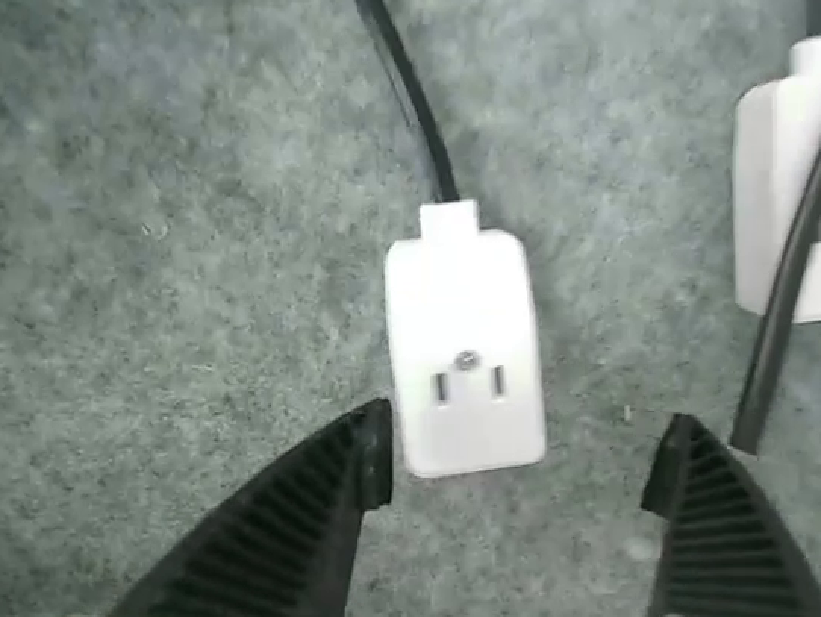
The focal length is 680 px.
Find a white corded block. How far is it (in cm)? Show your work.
Location: (464, 349)
Endpoints: (449, 203), (476, 470)
Span in pixels = sqrt((476 - 449)**2 + (470 - 203)**2) = 268 px
Actual span ~ 5.2 cm
Depth = focal length * actual span / span in pixels = 680 * 5.2 / 268 = 13.2 cm
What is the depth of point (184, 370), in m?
0.157
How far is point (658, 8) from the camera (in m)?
0.147
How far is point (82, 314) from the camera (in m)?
0.152
